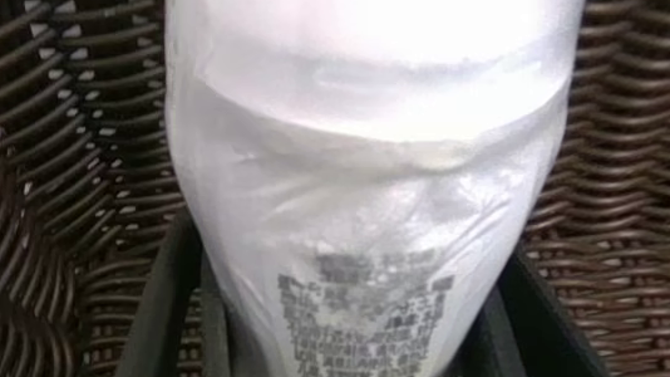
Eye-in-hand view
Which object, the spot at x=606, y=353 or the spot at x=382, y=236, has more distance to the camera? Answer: the spot at x=606, y=353
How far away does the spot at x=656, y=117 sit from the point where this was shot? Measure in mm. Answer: around 205 millimeters
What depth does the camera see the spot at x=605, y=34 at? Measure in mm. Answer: around 181 millimeters
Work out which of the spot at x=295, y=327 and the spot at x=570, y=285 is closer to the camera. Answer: the spot at x=295, y=327
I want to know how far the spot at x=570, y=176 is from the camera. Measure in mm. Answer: around 219 millimeters
